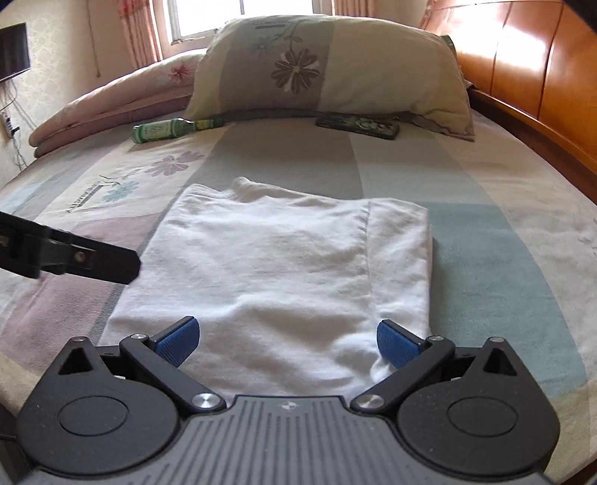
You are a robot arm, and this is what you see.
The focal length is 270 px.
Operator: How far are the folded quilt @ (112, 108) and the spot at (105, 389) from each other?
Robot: I get 1.156 meters.
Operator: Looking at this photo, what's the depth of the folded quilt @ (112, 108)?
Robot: It's roughly 0.806 meters from the lens.
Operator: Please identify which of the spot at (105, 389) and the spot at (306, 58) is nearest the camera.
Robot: The spot at (105, 389) is nearer the lens.
